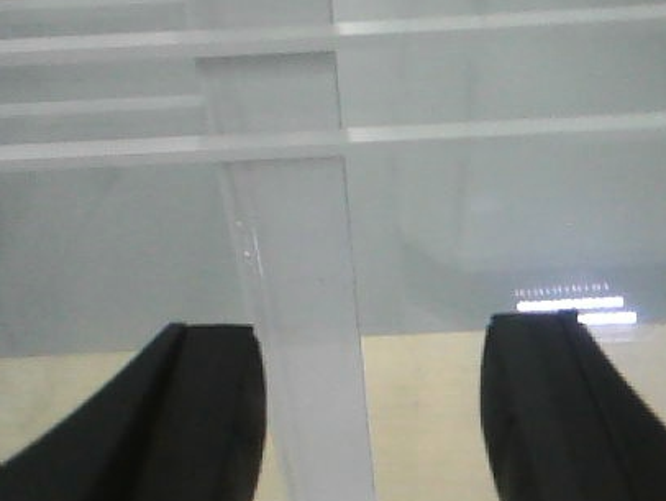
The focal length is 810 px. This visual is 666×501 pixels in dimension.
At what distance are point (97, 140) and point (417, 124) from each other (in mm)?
178

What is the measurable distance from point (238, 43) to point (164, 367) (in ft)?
1.185

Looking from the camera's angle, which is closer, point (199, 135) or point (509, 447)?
point (509, 447)

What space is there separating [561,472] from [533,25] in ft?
1.099

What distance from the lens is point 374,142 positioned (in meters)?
0.443

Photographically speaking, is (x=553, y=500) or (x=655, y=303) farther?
(x=655, y=303)

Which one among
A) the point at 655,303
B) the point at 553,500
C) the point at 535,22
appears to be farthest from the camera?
the point at 655,303

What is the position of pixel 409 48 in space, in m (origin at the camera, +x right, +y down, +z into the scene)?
(0.040, -0.107, 0.421)

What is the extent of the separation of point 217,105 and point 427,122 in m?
0.126

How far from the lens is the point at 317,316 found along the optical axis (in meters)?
0.536

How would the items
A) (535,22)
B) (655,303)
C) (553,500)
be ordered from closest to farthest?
(553,500), (535,22), (655,303)

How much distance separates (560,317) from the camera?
4.45 inches

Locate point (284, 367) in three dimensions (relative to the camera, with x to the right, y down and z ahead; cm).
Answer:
(-3.3, 7.9, 56.6)

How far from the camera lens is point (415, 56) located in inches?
16.63

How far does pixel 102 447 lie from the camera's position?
0.290 ft

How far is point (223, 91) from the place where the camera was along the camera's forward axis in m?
0.463

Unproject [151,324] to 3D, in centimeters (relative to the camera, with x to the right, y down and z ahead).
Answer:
(-13.4, 5.4, 61.8)

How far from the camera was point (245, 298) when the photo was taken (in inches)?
22.29

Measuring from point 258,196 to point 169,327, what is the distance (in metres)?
0.395

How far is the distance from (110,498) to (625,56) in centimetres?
37.7

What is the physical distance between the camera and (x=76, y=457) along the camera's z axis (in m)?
0.087

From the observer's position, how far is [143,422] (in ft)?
0.314
